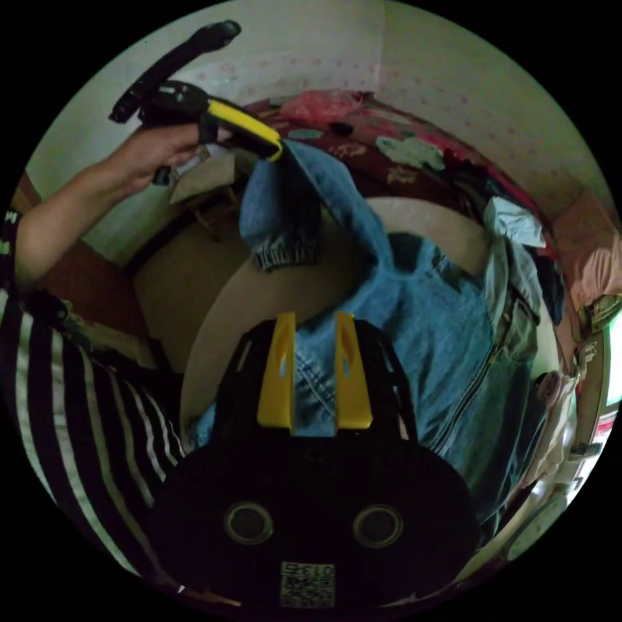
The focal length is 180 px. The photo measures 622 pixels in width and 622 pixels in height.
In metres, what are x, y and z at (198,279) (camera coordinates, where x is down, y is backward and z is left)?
(-0.281, -1.282, 0.912)

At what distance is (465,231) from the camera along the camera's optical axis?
0.36 meters

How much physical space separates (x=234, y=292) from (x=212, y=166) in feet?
4.26

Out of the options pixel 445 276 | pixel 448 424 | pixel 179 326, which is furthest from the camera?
pixel 179 326

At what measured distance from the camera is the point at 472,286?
0.28 meters

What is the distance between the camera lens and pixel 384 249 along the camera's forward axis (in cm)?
25.9

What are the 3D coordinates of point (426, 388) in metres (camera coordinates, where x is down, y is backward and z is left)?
(0.120, -0.245, -0.187)

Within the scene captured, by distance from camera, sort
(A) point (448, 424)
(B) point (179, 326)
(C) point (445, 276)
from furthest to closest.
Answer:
1. (B) point (179, 326)
2. (C) point (445, 276)
3. (A) point (448, 424)

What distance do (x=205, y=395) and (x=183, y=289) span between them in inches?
54.04

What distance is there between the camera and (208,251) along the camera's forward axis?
1.34 m

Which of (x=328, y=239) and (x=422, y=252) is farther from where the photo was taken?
(x=328, y=239)

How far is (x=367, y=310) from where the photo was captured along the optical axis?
27.8 centimetres

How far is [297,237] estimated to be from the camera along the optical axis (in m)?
0.32

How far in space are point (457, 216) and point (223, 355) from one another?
27.22 inches

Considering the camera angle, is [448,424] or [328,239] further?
[328,239]

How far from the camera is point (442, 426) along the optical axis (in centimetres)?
22.0

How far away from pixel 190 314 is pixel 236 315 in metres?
1.19

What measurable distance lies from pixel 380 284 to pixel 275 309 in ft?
0.60

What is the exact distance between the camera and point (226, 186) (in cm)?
95.5

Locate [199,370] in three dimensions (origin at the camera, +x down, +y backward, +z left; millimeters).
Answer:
(100, -280, 202)

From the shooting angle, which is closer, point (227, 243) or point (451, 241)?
point (451, 241)

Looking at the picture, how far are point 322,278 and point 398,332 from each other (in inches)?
6.38

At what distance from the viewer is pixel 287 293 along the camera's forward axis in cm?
32.1
